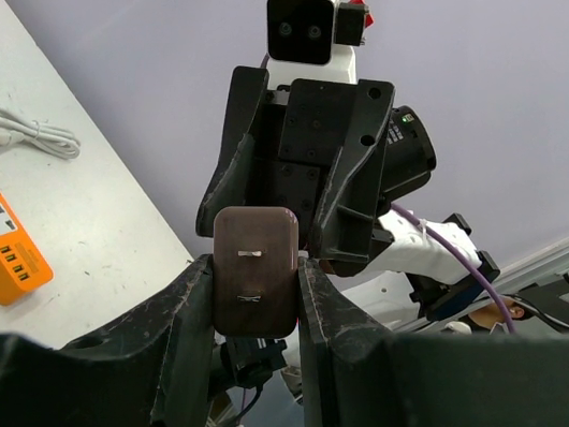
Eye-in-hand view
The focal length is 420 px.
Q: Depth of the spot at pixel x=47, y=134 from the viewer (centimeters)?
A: 54.7 centimeters
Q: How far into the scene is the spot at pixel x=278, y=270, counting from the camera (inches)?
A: 5.1 inches
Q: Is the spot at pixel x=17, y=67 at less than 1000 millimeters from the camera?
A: Yep
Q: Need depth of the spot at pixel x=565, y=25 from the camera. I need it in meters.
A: 0.712 meters
